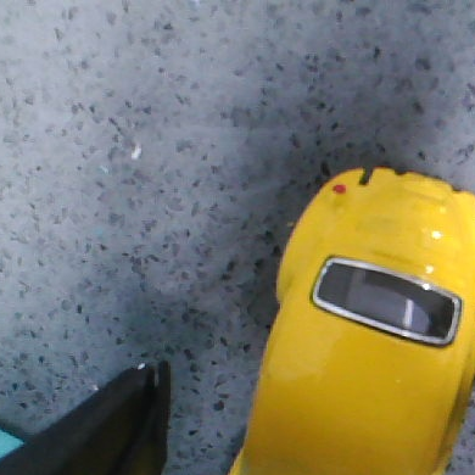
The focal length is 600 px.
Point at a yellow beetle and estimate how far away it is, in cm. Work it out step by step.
Position in the image: (370, 391)
Opposite edges: (263, 360), (464, 415)
Size in the image = sqrt((464 - 263)^2 + (415 - 360)^2) = 208 px
Real size ≈ 3.8 cm
Distance = focal length * real size / size in the image = 600 * 3.8 / 208 = 11.0 cm
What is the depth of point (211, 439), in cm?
15.6
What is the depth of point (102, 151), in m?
0.15
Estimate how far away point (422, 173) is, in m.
0.13
